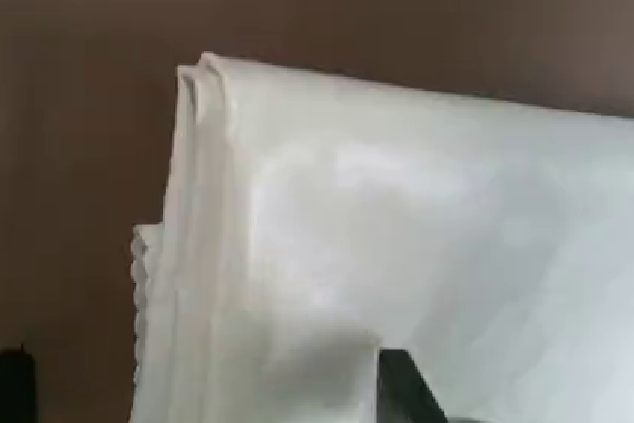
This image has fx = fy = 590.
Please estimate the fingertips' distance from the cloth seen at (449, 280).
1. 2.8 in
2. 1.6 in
1.

